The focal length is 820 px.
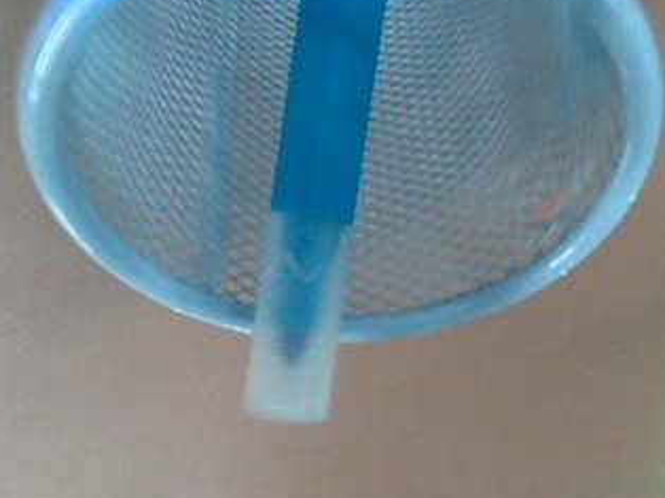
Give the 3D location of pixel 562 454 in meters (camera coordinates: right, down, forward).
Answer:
(0.125, 0.112, 0.429)

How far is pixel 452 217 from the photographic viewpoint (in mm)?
160

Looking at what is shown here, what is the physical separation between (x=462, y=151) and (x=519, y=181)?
0.060ft

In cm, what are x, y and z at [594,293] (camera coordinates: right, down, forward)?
(10.2, 1.7, 31.0)

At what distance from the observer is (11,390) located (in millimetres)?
367

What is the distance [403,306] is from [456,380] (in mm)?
219

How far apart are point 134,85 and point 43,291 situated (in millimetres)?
183

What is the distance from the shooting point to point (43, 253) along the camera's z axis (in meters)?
0.292

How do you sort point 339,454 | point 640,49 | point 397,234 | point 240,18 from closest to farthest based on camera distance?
point 640,49 → point 397,234 → point 240,18 → point 339,454

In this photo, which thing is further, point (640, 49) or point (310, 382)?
point (310, 382)

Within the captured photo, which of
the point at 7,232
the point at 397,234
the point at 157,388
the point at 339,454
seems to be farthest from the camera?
the point at 339,454

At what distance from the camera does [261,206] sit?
0.165 meters

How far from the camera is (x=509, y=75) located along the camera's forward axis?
0.533 ft

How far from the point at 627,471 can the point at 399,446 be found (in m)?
0.141

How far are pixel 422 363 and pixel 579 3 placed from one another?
262 millimetres

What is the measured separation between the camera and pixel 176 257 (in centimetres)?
14.7

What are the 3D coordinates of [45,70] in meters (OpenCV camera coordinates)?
(-0.034, -0.021, 0.105)

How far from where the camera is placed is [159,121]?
155 mm

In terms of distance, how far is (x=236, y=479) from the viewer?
0.448 meters

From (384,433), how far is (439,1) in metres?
0.259

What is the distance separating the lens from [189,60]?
17.1cm

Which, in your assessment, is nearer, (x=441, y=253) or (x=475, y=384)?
(x=441, y=253)

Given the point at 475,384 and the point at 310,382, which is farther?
the point at 475,384
